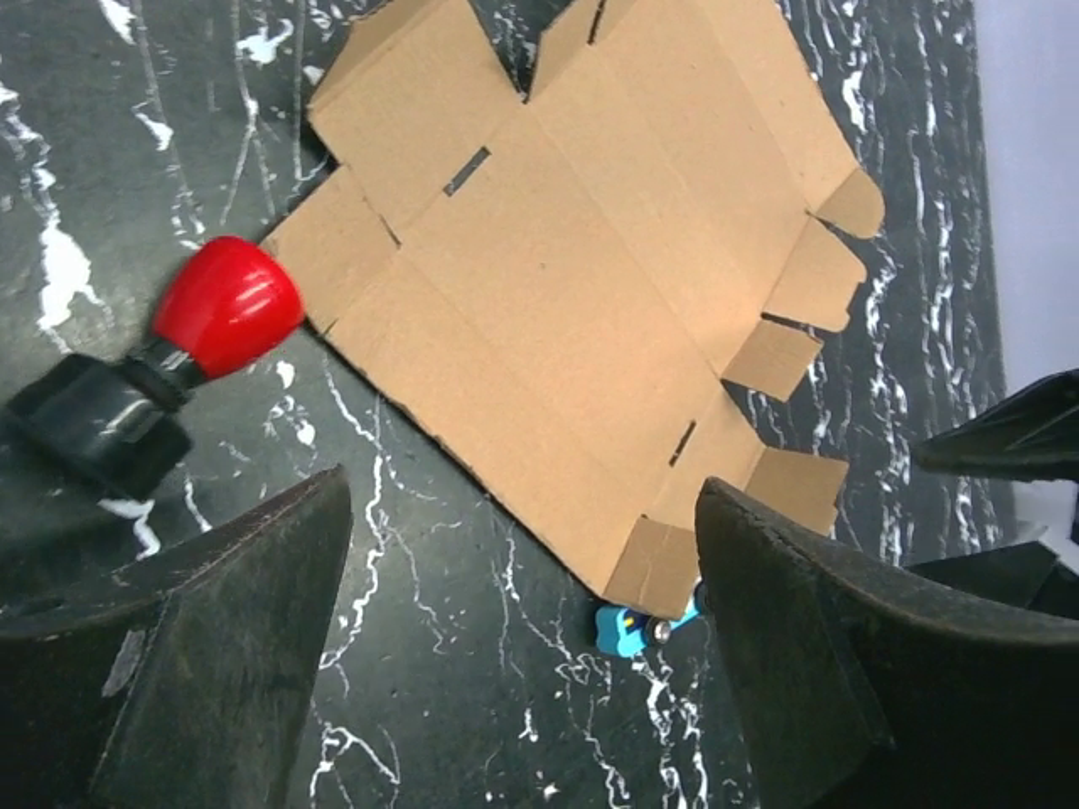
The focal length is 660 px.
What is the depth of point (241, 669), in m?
0.10
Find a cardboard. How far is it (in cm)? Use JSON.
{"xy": [548, 270], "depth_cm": 29.3}
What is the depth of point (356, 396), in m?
0.24
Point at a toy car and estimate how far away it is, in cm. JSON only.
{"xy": [628, 632], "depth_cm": 29.7}
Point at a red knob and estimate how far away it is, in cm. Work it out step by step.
Pixel: (230, 307)
Edges: (191, 355), (272, 258)
Size in pixels = √((272 - 191)² + (355 - 258)²) = 126 px
Actual size ≈ 3.8 cm
Distance from the camera = focal length · actual size / size in pixels = 660 · 3.8 / 126 = 19.9 cm
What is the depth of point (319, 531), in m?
0.13
